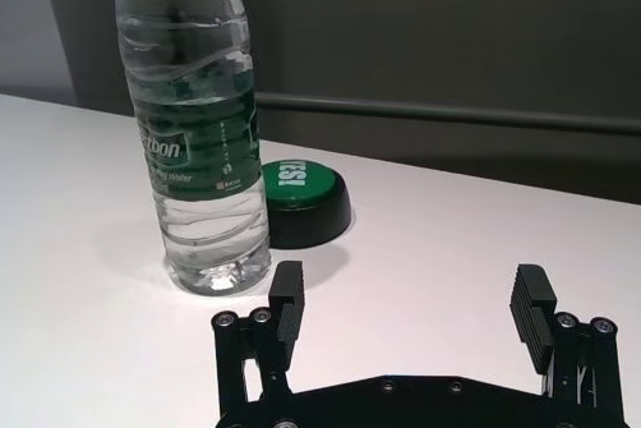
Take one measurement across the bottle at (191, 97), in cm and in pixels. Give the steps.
Real size ≈ 5.9 cm
Edge pixels: (133, 104), (253, 90)
Size in pixels = sqrt((253 - 133)^2 + (104 - 90)^2) = 121 px
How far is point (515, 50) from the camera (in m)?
0.85
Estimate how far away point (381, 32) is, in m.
0.87
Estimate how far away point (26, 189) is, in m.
0.41
